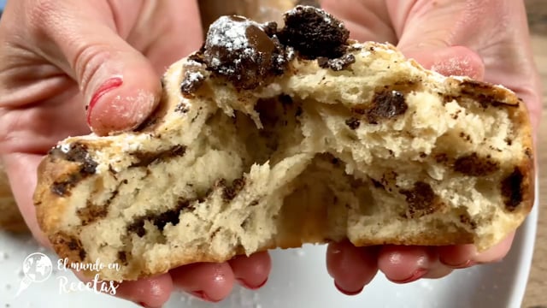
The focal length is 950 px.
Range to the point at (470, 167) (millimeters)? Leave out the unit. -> 241
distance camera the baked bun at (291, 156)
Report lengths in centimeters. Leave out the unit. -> 25.3
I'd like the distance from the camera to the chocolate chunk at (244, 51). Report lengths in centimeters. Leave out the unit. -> 23.2
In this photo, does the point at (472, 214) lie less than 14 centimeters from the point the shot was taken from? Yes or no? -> no
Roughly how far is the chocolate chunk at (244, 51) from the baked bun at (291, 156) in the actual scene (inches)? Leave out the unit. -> 1.4
